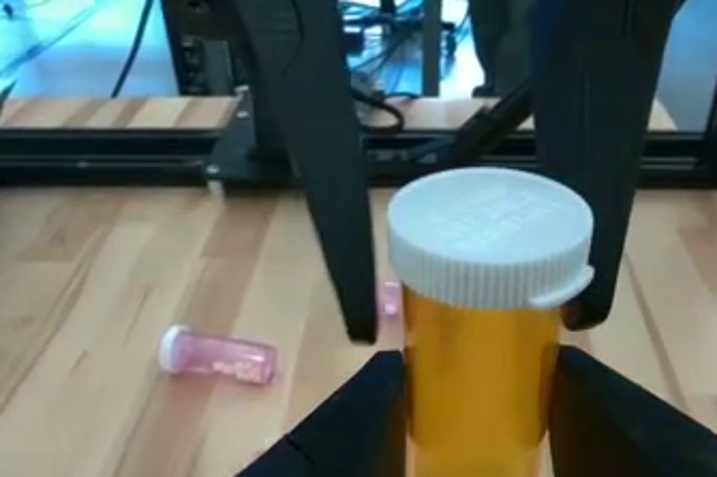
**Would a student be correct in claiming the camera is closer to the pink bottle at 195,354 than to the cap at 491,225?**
No

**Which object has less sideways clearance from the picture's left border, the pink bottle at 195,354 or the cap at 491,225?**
The pink bottle

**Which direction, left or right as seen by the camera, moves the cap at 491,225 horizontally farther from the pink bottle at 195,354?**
Right

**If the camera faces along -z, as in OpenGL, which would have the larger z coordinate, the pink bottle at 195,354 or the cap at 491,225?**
The cap

